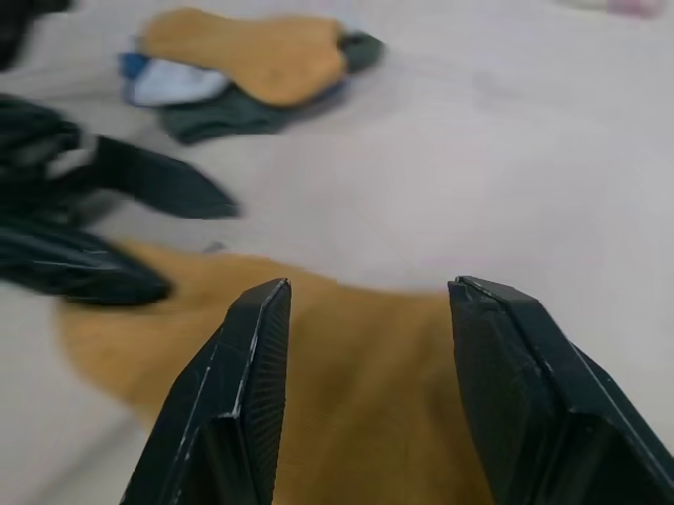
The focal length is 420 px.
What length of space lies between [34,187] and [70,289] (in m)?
0.054

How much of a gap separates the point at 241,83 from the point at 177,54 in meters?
0.057

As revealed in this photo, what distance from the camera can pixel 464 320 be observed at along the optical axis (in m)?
0.088

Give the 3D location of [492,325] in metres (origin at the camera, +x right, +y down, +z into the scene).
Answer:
(0.029, 0.013, 0.073)

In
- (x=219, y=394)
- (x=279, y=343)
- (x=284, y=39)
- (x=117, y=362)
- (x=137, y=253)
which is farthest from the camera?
(x=284, y=39)

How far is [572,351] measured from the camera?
65 mm

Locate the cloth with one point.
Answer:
[348, 379]

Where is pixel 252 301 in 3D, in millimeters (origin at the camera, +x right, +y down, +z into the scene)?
(-16, 10, 82)

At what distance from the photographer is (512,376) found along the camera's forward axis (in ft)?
0.214

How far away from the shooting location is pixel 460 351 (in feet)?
0.296

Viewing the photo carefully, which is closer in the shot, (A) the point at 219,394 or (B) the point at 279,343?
(A) the point at 219,394

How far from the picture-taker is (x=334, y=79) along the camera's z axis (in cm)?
24.1

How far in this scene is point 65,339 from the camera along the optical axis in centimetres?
14.3

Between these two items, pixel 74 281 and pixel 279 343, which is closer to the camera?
pixel 279 343

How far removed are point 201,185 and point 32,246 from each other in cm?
8.0

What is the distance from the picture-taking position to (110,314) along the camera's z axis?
145 mm

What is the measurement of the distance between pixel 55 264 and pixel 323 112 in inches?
7.09

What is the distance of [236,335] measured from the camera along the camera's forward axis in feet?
0.236
